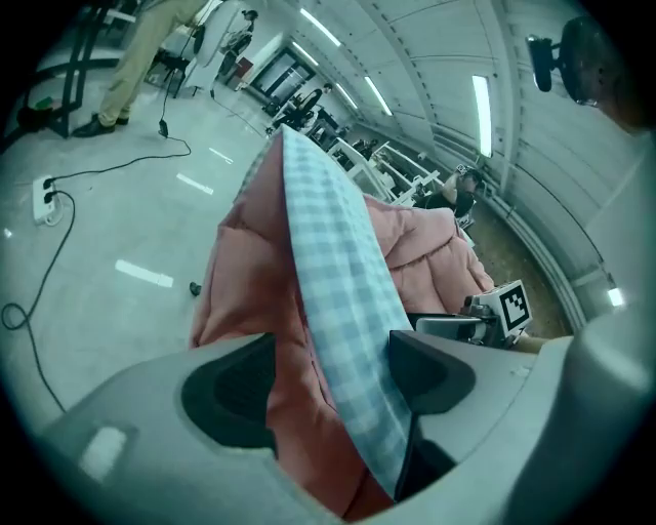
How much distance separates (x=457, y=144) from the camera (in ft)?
7.180

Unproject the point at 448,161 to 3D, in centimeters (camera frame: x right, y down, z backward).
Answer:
(268.3, -223.3, -275.7)

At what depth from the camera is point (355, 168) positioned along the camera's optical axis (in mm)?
1309

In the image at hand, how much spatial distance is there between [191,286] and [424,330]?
77.7 centimetres

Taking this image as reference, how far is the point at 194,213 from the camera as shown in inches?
25.04

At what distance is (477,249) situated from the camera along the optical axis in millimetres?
2271

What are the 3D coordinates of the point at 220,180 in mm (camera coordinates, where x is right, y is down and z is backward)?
(-797, -545, -896)

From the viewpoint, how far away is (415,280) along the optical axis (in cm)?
47.1

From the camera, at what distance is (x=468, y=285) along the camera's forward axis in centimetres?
41.2

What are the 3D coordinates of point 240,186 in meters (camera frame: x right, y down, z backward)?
(-0.721, -0.557, -1.041)

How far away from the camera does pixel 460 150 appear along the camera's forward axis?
219.3cm

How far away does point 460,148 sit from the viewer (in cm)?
216.4

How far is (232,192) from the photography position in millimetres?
935

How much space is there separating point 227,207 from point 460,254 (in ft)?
3.971

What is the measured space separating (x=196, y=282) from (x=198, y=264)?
0.090m

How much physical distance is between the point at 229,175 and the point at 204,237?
2.155 ft
